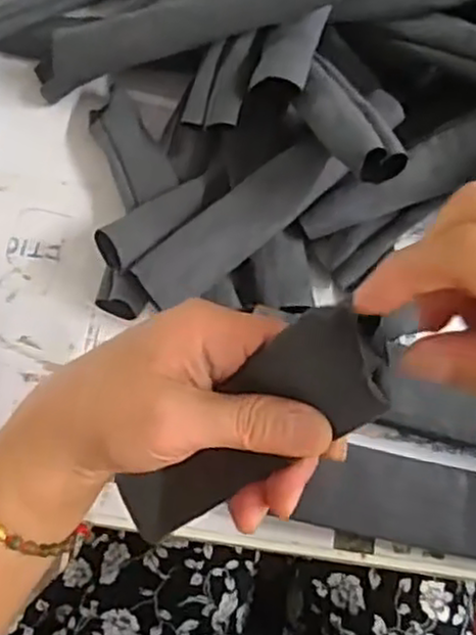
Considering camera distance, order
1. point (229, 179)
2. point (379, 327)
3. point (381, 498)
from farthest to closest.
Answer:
point (229, 179)
point (381, 498)
point (379, 327)

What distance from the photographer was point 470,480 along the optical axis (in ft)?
1.327

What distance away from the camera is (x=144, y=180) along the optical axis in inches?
18.33

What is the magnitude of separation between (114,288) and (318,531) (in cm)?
17.9

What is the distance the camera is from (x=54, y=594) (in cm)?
56.5

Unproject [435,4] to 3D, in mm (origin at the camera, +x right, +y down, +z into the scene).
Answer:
(118, -187, 441)

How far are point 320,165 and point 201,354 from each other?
19.0 cm

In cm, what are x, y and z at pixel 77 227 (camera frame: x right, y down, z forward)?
(-10.5, -5.9, 47.4)

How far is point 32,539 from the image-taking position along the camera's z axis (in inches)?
12.43

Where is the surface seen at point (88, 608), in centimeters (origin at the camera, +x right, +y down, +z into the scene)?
(-11.2, 21.5, 54.7)

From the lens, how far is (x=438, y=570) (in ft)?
1.333

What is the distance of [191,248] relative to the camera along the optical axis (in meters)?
0.429

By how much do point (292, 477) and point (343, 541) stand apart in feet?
0.429

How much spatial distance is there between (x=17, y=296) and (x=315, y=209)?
7.53 inches

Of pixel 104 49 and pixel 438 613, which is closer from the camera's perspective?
pixel 104 49

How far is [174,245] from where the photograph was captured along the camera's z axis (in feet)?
1.403

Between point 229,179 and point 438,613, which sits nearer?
point 229,179

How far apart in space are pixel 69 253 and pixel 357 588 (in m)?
0.316

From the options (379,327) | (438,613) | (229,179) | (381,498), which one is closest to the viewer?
(379,327)

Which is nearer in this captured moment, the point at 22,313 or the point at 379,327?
the point at 379,327

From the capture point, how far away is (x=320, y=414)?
0.918 feet

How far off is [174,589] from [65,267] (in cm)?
25.1

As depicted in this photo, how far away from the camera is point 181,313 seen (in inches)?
11.39
